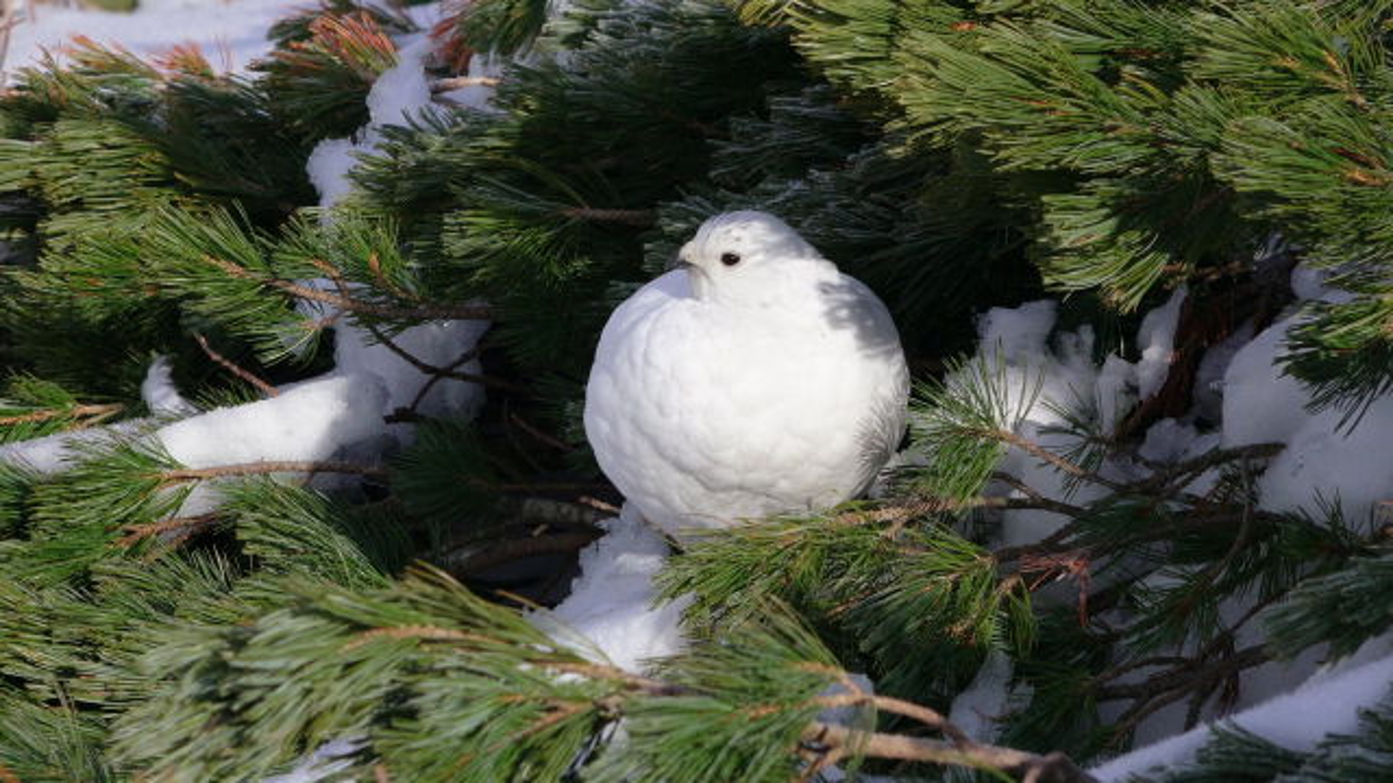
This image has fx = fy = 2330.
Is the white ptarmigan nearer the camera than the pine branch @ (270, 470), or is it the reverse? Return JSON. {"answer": "white ptarmigan"}
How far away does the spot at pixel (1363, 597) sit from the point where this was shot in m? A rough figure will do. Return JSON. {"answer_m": 1.0}
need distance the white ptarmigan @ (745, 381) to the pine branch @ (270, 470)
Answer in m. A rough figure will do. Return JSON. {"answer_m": 0.4}
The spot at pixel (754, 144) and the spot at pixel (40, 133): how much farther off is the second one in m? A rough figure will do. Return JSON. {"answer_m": 0.3}
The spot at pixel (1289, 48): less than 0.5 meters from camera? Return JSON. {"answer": false}
